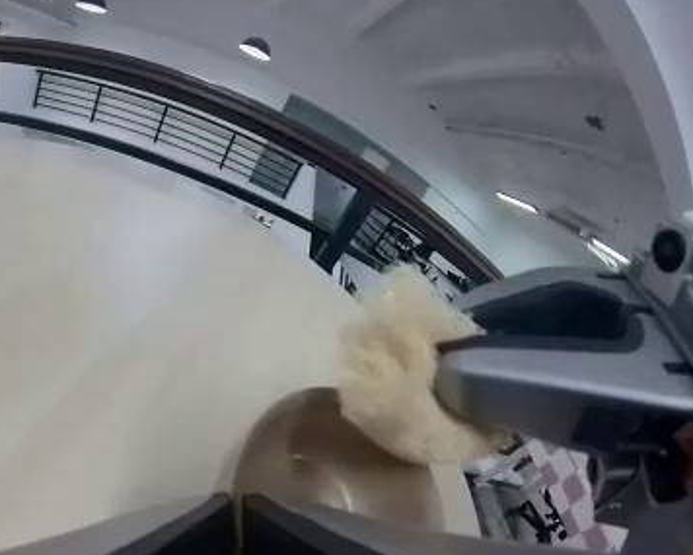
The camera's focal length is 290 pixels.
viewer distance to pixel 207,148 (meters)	5.8
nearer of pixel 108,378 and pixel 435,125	pixel 108,378
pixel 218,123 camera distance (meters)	5.7
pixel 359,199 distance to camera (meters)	0.9
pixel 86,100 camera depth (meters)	4.3
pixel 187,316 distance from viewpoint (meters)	0.2
